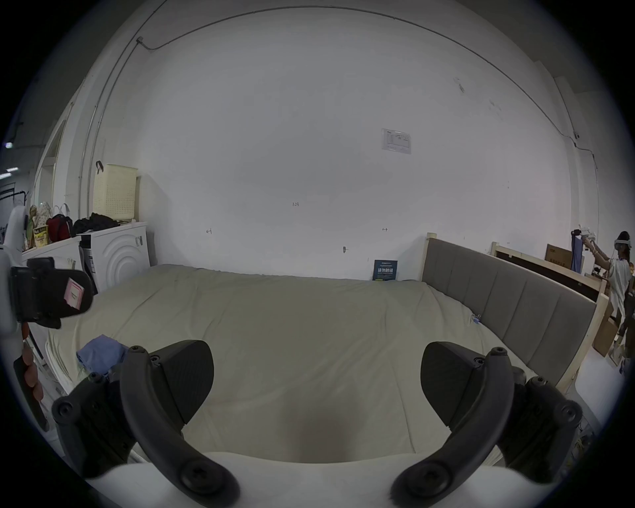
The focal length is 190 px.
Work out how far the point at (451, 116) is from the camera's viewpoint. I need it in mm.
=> approx. 1000 millimeters
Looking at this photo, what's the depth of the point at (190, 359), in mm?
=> approx. 62 millimeters
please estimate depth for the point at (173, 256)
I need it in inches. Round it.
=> approx. 50 inches
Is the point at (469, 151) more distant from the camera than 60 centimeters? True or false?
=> true
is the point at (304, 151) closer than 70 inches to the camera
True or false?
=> true
